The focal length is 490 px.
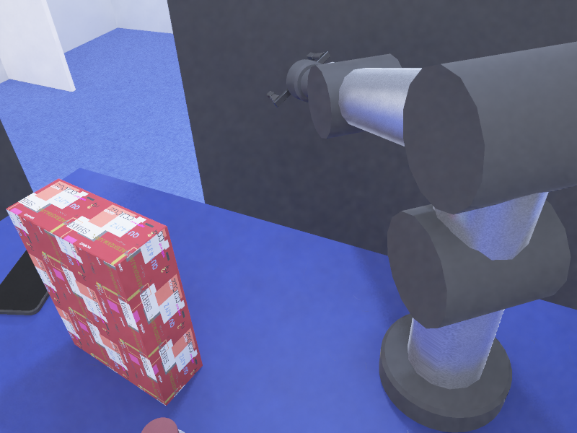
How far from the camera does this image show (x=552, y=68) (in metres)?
0.296

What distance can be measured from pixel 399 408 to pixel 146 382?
261 mm

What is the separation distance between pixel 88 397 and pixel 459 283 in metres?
0.405

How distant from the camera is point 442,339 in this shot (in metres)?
0.435

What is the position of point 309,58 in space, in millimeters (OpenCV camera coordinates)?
(37, -277, 850)

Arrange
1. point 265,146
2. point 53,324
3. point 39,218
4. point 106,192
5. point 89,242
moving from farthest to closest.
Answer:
point 265,146, point 106,192, point 53,324, point 39,218, point 89,242

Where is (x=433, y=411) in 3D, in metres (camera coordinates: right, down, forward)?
(0.137, 0.184, 0.459)

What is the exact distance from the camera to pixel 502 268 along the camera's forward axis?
366mm

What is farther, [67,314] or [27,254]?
[27,254]

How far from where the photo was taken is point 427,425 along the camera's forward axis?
47.4 cm

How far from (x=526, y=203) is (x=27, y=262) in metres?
0.641

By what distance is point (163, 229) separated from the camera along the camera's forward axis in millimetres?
419

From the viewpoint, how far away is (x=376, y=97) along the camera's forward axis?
1.602 feet

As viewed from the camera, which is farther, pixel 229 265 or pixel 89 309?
pixel 229 265

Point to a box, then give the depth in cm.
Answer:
(112, 284), 40.8 cm

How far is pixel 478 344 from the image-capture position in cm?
43.2

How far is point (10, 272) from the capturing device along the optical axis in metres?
0.670

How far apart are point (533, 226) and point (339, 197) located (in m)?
0.748
